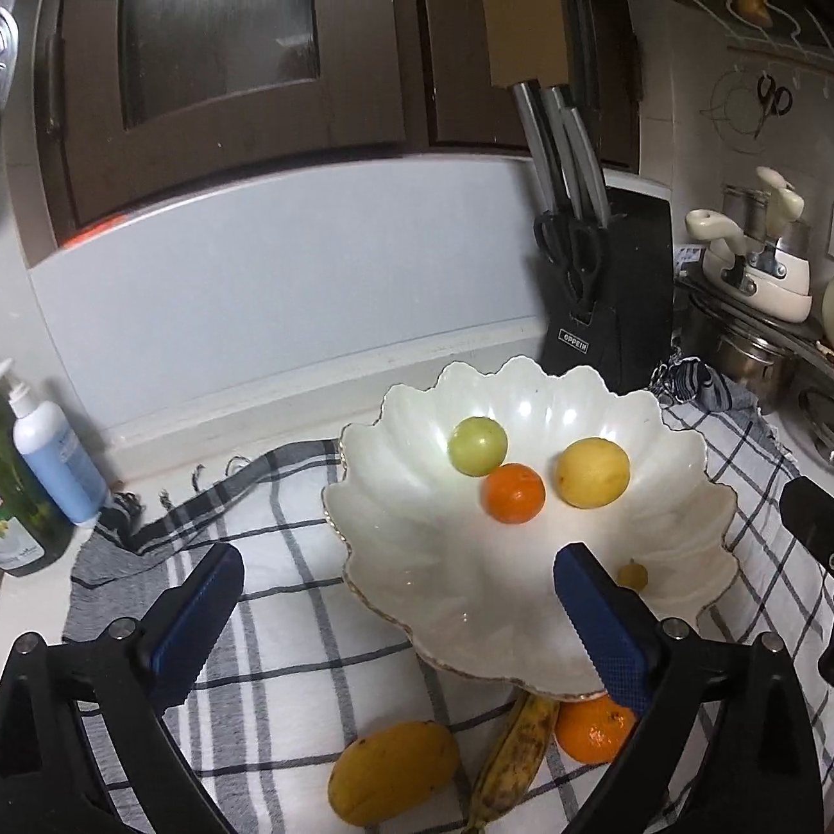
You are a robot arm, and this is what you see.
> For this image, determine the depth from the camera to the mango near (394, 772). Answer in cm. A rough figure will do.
14 cm
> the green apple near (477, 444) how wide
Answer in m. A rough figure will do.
0.05 m
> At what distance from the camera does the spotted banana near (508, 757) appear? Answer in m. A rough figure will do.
0.14 m
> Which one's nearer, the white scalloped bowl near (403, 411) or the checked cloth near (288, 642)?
the checked cloth
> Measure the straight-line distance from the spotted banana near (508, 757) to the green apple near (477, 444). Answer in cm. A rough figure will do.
22 cm
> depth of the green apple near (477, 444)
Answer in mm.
303 mm
